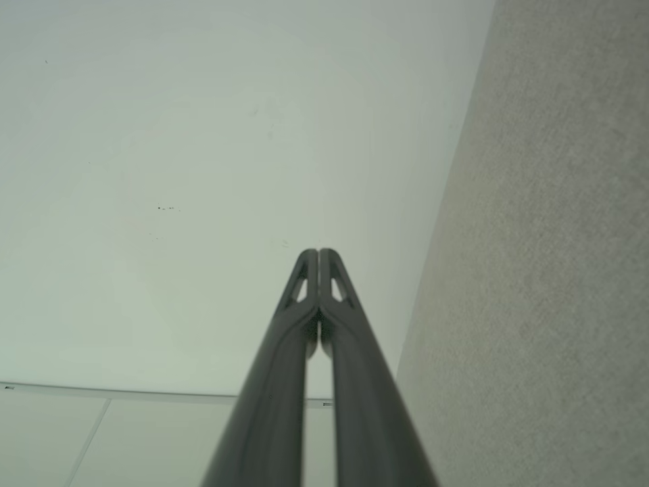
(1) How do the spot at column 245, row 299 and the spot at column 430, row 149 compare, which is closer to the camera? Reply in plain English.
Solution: The spot at column 430, row 149, by the look of it.
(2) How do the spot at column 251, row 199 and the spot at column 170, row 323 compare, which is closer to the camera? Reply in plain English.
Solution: The spot at column 251, row 199, by the look of it.
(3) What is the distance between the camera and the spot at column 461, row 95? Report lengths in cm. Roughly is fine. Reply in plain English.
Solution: I'd estimate 55 cm.
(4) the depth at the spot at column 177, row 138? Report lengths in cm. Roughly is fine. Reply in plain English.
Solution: I'd estimate 60 cm.
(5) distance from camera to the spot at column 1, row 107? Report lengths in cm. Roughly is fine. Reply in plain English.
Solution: Somewhere near 53 cm.
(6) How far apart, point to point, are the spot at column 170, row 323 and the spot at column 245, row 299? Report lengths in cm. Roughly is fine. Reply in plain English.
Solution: Approximately 21 cm.
